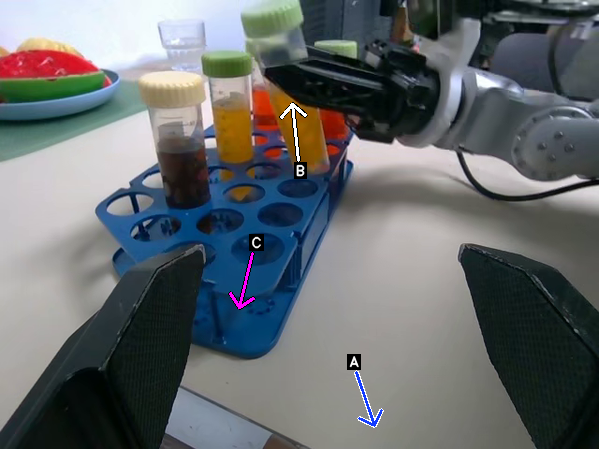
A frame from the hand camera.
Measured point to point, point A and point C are 9 centimeters apart.
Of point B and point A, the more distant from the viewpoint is point B.
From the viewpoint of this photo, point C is 21 centimeters away.
